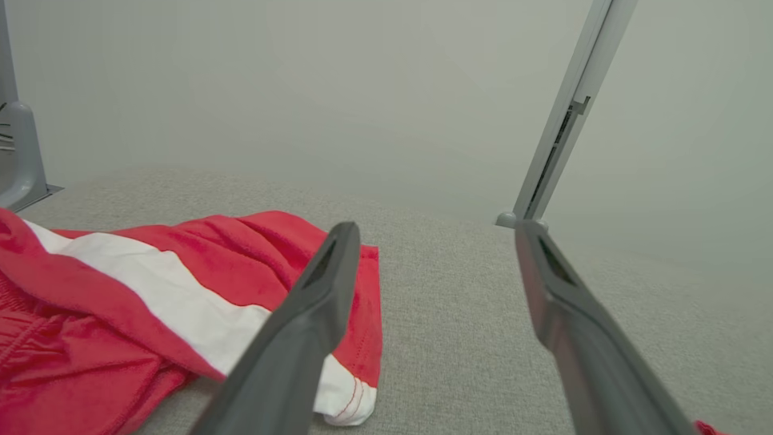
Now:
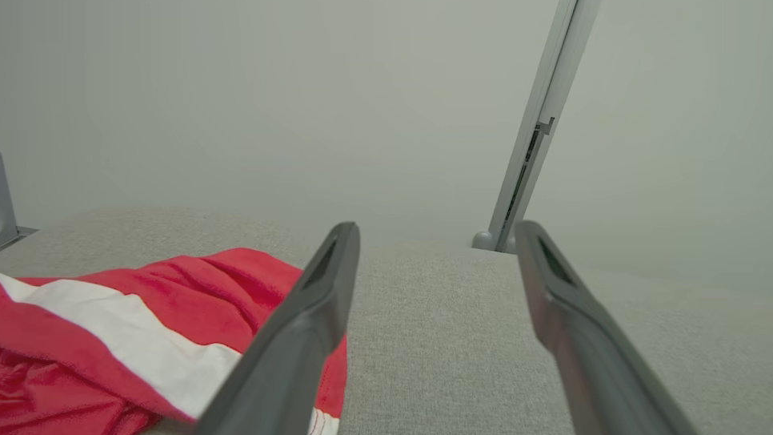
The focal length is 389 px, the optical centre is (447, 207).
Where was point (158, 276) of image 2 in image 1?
[194, 234]
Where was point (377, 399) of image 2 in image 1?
[413, 371]
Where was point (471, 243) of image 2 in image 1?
[496, 223]
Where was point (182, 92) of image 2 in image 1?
[212, 56]
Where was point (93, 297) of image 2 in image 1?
[129, 252]
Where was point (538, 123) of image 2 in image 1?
[572, 103]
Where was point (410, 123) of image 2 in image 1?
[440, 97]
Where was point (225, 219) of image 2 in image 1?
[255, 184]
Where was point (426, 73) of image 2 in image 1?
[459, 44]
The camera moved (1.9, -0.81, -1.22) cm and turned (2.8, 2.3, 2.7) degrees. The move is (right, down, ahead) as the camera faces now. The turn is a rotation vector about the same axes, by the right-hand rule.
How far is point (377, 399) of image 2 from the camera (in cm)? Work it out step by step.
Match in image 1: (413, 371)
Lens distortion: small
Corrected for the turn = (413, 371) rotated by (-2.8, -2.3, -2.7) degrees = (405, 396)
Disparity in x = 405 - 377 = 28 px
Pixels from centre = 405 - 447 = -42 px
Depth = (focal length * move right - pixels from centre * move ahead) / disparity = (389 * 1.9 - (-42) * (-1.22)) / 28 = (739.1 - 51.24) / 28 = 687.86 / 28 = 24.6 cm
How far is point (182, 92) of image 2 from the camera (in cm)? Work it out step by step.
Match in image 1: (212, 56)
Lens distortion: small
Corrected for the turn = (212, 56) rotated by (-2.8, -2.3, -2.7) degrees = (188, 86)
Disparity in x = 188 - 182 = 6 px, too small to triangulate
Depth ~ 66.7 cm
